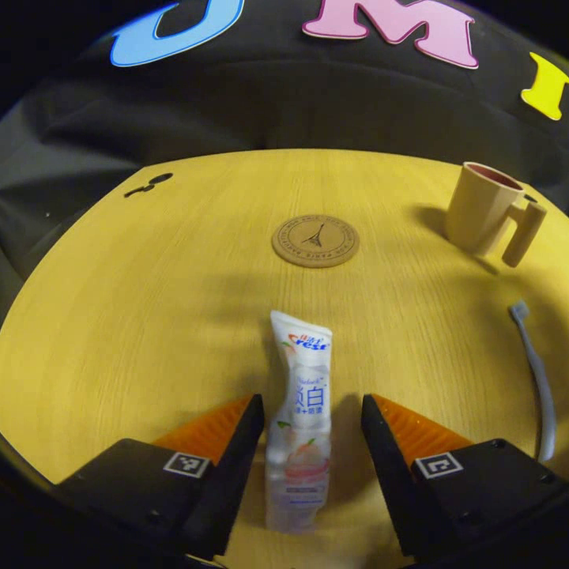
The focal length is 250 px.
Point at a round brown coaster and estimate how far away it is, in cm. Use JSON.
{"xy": [315, 240], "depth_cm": 25.6}
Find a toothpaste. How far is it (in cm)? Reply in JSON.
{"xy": [300, 419], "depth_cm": 11.9}
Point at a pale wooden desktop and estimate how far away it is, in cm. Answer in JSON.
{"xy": [141, 316], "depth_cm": 18.6}
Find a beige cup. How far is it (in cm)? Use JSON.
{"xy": [484, 209], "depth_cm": 20.8}
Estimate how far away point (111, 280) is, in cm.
21.2
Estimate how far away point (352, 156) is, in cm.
45.2
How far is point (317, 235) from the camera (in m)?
0.263
